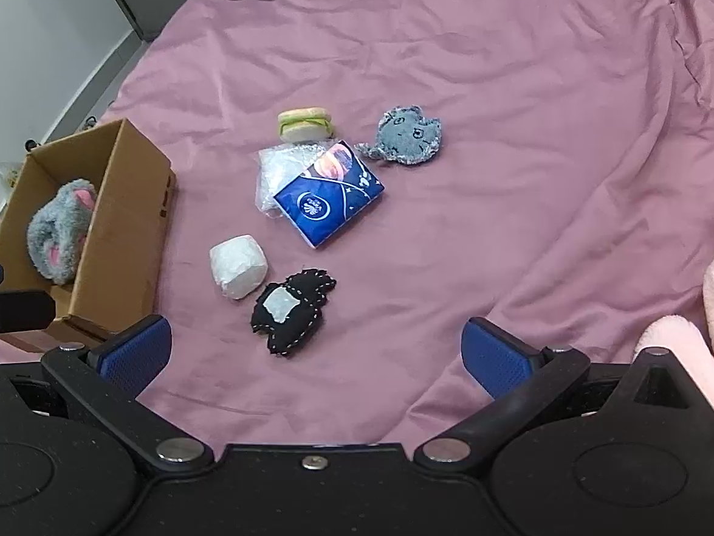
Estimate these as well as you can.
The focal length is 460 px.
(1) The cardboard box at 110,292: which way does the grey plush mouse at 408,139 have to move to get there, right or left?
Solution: left
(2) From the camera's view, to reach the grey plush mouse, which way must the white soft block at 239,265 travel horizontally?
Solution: right
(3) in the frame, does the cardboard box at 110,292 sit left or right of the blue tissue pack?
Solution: left
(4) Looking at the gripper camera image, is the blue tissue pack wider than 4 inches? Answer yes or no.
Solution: No.
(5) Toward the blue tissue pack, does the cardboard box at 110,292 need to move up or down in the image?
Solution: up
